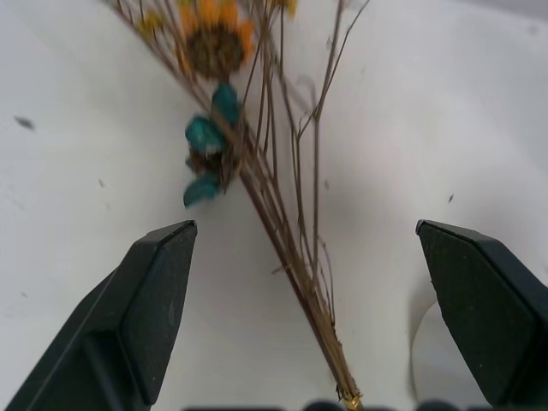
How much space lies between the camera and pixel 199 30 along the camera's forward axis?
14.6 centimetres

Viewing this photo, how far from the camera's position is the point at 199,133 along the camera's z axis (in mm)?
138

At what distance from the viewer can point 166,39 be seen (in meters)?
0.14

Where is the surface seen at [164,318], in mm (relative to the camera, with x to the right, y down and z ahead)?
(-25, 25, 76)

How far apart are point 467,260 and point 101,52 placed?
15.7 centimetres

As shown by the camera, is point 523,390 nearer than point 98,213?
Yes

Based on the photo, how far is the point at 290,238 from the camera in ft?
0.50

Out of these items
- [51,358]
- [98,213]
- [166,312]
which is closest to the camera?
[51,358]

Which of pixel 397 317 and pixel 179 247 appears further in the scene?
pixel 397 317

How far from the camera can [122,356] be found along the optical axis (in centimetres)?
6.0

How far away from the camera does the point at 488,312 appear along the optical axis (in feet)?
0.23

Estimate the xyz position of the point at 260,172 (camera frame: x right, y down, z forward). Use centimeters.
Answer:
(-0.6, -1.5, 15.0)

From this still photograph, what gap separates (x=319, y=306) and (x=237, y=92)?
105 mm

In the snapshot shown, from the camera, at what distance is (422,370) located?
0.514 feet

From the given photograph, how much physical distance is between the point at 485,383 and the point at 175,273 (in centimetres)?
7.5

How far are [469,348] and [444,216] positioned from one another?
0.12 m

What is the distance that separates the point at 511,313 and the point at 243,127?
11.7 cm

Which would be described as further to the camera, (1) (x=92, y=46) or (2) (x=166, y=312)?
(1) (x=92, y=46)

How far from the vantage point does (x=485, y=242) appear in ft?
0.25

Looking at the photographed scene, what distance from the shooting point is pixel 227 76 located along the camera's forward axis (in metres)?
0.15

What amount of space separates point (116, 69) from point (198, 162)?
53 millimetres

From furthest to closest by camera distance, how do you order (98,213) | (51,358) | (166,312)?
(98,213)
(166,312)
(51,358)

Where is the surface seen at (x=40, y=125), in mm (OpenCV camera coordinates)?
(-93, -32, 132)
